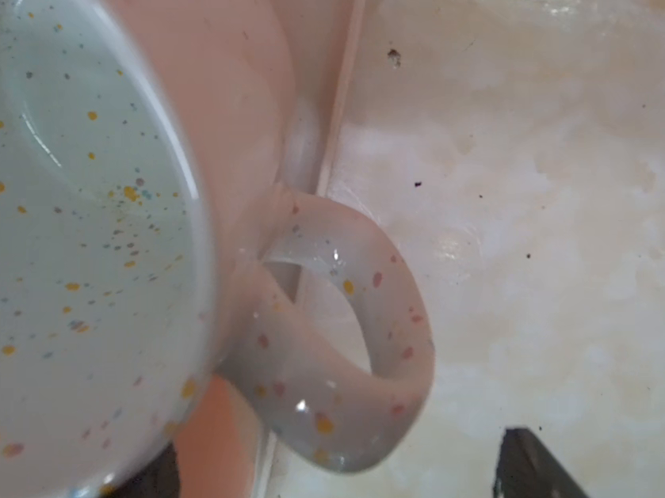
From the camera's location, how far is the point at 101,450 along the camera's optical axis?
85 mm

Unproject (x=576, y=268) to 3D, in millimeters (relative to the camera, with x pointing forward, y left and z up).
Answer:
(171, -78, -5)

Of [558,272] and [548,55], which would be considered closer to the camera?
[548,55]

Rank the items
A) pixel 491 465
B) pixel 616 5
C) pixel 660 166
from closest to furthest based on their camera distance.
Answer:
pixel 616 5 < pixel 660 166 < pixel 491 465

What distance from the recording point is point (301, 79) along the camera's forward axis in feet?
0.475

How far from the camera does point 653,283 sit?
0.172 m

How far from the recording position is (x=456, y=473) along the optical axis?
21.3cm

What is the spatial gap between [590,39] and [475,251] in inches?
2.65

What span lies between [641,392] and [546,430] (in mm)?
34

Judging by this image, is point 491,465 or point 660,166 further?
point 491,465

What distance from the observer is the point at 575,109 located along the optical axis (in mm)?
148

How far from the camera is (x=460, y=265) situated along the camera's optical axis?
173mm

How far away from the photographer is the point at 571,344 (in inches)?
7.25

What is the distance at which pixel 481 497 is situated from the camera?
21.8cm

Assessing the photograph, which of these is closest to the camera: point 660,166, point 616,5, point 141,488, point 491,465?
point 141,488

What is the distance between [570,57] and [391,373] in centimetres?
10.0

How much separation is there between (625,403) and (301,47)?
0.159 m

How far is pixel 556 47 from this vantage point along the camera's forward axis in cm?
14.0

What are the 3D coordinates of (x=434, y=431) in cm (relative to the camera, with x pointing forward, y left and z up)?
(20.5, -3.7, -5.9)

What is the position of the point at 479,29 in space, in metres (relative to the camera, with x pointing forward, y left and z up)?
(0.139, -0.041, 0.057)
